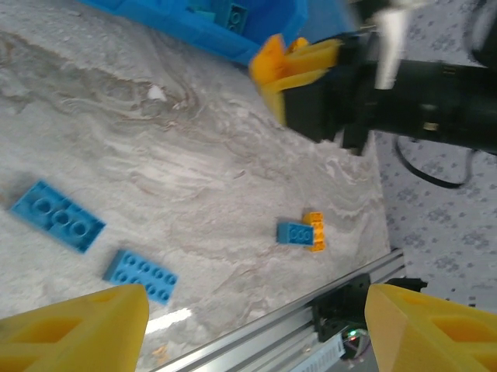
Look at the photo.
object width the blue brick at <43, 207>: 1.2 in.
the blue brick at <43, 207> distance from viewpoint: 9.4 in.
